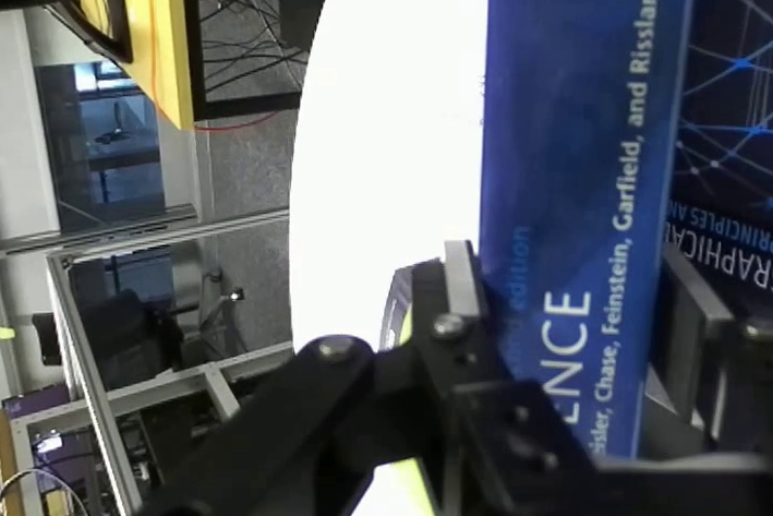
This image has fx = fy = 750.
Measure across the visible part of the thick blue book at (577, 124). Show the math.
Physical size ≈ 3.4 cm
Opposite edges: (484, 119), (673, 131)
Size in pixels = √((673 − 484)² + (131 − 119)²) = 189 px
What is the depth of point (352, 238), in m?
0.706
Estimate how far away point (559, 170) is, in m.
0.137
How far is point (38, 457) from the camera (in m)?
2.488
